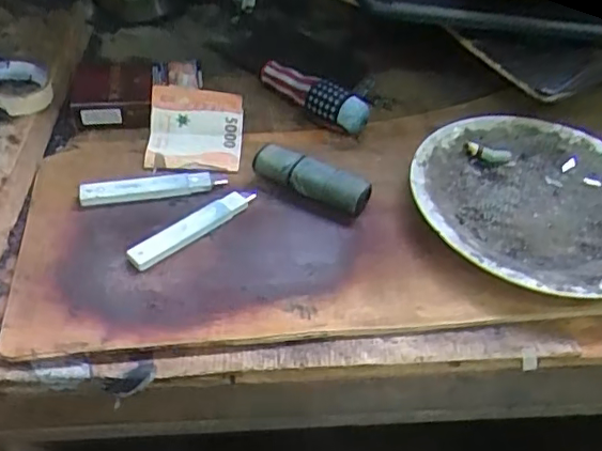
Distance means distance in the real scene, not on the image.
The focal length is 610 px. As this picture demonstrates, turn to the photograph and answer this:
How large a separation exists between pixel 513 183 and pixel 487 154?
0.030 m

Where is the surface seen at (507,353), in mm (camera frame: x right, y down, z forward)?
(117, 72, 342)

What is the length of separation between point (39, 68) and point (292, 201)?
21.2 centimetres

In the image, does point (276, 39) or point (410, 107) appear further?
point (276, 39)

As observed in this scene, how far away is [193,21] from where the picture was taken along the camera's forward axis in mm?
580

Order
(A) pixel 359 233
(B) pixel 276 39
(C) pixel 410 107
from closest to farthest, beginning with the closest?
(A) pixel 359 233 < (C) pixel 410 107 < (B) pixel 276 39

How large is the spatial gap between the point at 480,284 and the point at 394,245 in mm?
60

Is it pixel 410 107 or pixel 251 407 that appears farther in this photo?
pixel 410 107

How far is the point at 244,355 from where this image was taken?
33.2 centimetres

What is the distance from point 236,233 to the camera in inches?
15.51

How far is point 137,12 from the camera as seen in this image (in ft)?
1.841

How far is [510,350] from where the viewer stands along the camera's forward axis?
0.344 metres

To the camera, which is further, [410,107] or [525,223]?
[410,107]

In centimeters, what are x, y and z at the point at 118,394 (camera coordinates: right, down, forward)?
(-9.7, 9.0, 32.7)

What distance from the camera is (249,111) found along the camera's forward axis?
0.483 meters

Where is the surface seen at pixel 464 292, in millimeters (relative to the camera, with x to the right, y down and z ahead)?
(99, 40, 367)

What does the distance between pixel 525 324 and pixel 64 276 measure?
27.0 centimetres

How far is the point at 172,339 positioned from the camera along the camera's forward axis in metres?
0.332

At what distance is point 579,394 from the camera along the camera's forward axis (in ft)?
1.312

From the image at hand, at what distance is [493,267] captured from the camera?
361mm

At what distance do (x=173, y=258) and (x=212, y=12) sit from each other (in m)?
0.320

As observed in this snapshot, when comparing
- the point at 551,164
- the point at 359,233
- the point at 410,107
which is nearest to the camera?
the point at 359,233

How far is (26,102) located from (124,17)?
0.617 ft
